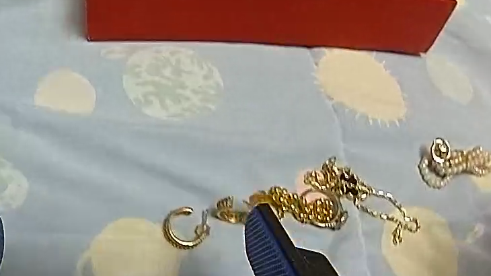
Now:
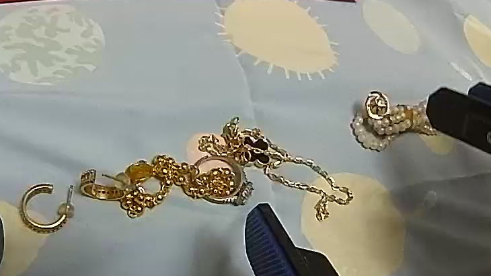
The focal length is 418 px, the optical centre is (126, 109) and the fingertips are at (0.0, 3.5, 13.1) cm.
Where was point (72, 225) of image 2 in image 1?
[207, 243]
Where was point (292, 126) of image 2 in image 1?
[374, 165]
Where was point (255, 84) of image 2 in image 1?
[346, 128]
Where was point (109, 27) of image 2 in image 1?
[226, 72]
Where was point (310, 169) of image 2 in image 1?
[389, 202]
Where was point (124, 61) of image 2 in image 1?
[240, 103]
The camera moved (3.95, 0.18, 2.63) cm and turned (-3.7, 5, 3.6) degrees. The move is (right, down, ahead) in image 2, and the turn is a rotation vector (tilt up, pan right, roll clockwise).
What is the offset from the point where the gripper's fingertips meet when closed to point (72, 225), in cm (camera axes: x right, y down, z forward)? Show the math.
Match in image 1: (207, 243)
Lens distortion: small
Corrected for the turn = (207, 243) rotated by (3.7, -5, -3.6) degrees = (176, 208)
Disparity in x = 176 - 72 = 104 px
Pixels from centre = 176 - 126 = 50 px
Depth = (focal length * move right - pixels from centre * move ahead) / disparity = (418 * 3.95 - 50 * 2.63) / 104 = (1651.1 - 131.5) / 104 = 1519.6 / 104 = 14.6 cm
Right of the camera = (x - centre x) * depth / focal length = (72 - 126) * 14.6 / 418 = -1.9 cm
Down from the camera = (y - centre y) * depth / focal length = (225 - 109) * 14.6 / 418 = 4.1 cm
From the fingertips = (right, down, depth) - fingertips = (-1.9, 4.1, 14.6) - (0.0, 3.5, 13.1) = (-1.9, 0.6, 1.5) cm
Between the fingers? maybe
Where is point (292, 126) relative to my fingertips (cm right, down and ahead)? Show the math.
Match in image 1: (374, 165)
Lens distortion: too large to triangulate
Depth by eye: about 17.1 cm
Right of the camera: about 7.2 cm
Down from the camera: about 0.8 cm
From the fingertips = (right, down, depth) - fingertips = (7.2, 0.8, 17.1) - (0.0, 3.5, 13.1) = (7.2, -2.7, 4.0) cm
Between the fingers? no
